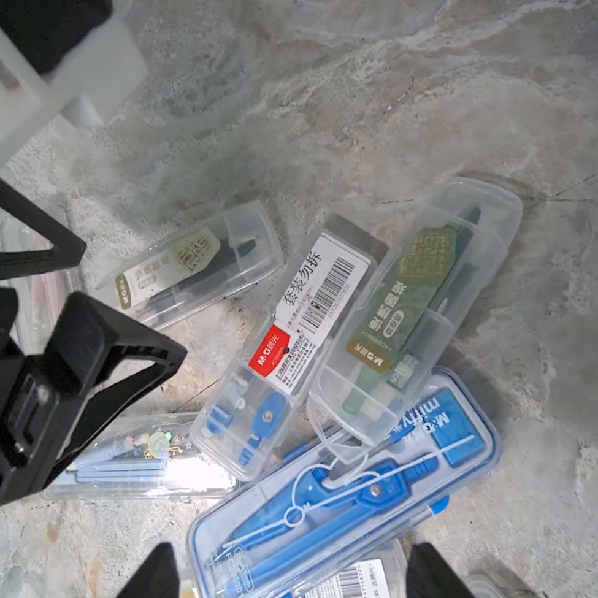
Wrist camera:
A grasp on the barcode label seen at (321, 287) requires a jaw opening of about 3.0 centimeters.
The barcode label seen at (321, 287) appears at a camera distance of 21.6 centimeters.
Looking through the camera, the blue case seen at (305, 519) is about 20.3 centimeters away.
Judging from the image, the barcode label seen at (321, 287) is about 7.9 centimeters long.
